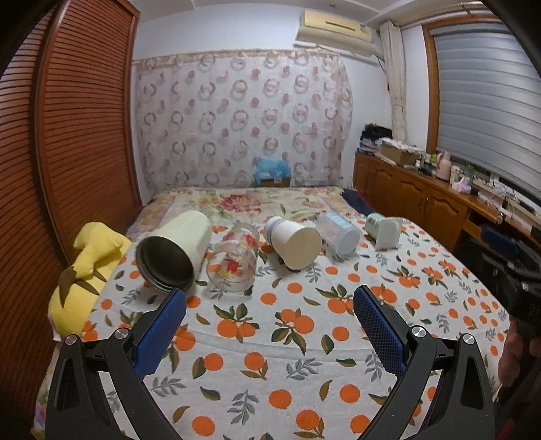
**Please report the distance between the lens and the white paper cup near column 294, row 242. Answer in centimetres.**
29.4 cm

**in the picture how much farther away the translucent plastic cup near column 338, row 233 is than the orange-print bedspread near column 270, row 338
Answer in centimetres.**
12.2 cm

**Pick the nearer of point column 270, row 259 and point column 181, row 113.**
point column 270, row 259

**How far from point column 270, row 259 is the white paper cup near column 294, row 242? Answer in centimetres.**
6.6 cm

**Which is farther out, point column 124, row 278 or point column 417, row 171?**
point column 417, row 171

**Depth of point column 182, row 269 from the viewer? Answer in centimetres.**
29.3 cm

**Distance of point column 430, row 131 from the lens? Answer in centimetres.**
138.2 cm

**what is distance of point column 210, row 266 to the camera
Answer in centimetres.**
31.7 cm

